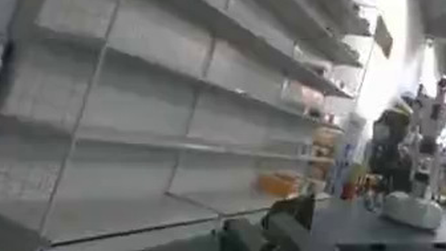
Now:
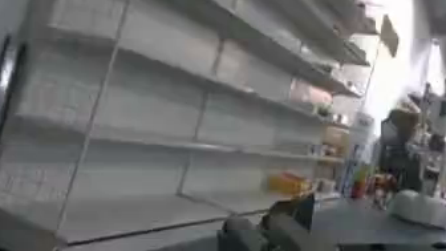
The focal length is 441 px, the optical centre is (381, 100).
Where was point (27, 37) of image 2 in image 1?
[14, 36]
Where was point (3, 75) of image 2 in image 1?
out of view
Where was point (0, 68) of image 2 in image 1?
out of view
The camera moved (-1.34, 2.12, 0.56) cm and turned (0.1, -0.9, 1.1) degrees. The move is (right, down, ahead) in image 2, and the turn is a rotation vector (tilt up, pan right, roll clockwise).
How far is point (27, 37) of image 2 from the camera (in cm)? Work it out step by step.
Same point in image 1: (14, 36)
Lens distortion: too large to triangulate
Depth by eye ≈ 141.1 cm
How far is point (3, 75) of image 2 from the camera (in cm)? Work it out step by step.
Same point in image 1: out of view, so can't triangulate
Depth by eye ≈ 134.0 cm
